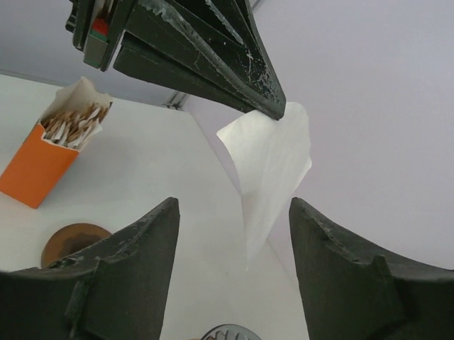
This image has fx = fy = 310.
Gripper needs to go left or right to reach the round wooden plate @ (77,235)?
Hmm, left.

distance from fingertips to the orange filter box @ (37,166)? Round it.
About 32 centimeters from the orange filter box.

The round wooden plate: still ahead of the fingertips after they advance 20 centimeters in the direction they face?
no

